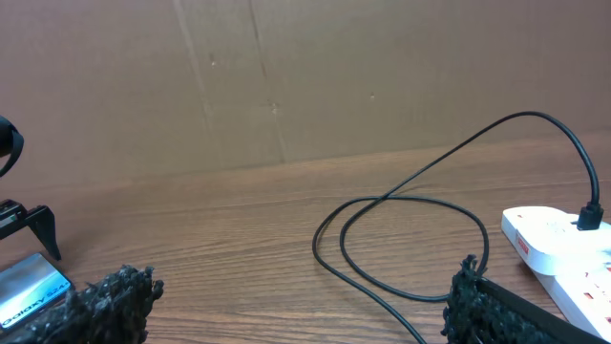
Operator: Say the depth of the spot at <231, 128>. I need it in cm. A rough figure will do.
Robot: 65 centimetres.
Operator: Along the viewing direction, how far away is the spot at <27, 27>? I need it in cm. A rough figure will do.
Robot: 63 centimetres.
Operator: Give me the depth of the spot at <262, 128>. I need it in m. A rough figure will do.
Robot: 0.64 metres.
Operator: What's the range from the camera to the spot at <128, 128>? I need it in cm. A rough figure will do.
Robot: 69 centimetres.
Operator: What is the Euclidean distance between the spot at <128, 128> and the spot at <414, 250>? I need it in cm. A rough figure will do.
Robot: 64 centimetres.
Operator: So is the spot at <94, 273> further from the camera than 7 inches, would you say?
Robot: Yes.
